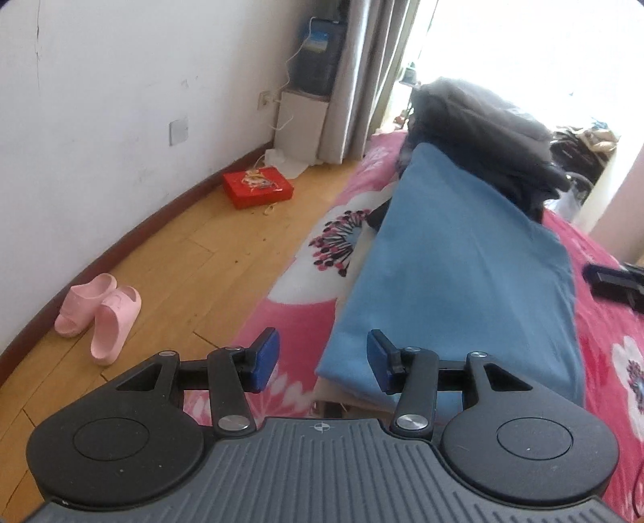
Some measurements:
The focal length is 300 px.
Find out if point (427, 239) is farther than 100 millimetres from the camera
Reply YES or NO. YES
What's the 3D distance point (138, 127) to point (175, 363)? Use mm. 817 millimetres
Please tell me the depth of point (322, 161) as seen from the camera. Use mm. 1405 millimetres
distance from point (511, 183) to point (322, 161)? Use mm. 1156 millimetres
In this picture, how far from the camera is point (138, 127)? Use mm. 637 millimetres
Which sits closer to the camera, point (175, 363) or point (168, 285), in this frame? Point (175, 363)
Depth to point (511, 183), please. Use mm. 350 millimetres
